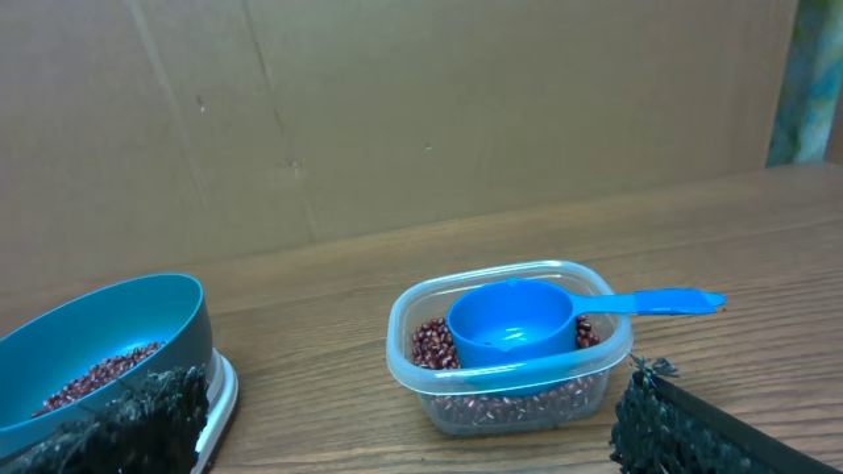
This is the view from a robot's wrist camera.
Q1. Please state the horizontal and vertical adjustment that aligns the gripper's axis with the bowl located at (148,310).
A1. Left by 249 millimetres, then down by 153 millimetres.

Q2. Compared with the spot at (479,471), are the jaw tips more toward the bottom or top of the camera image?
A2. Top.

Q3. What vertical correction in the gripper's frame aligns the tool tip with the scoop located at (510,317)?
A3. Down by 127 millimetres.

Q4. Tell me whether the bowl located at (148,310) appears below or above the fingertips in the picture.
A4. Above.

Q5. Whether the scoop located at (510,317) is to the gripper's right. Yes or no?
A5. Yes.

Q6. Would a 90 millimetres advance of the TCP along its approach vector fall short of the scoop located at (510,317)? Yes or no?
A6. Yes.

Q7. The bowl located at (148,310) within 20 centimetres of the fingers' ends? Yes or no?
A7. No.

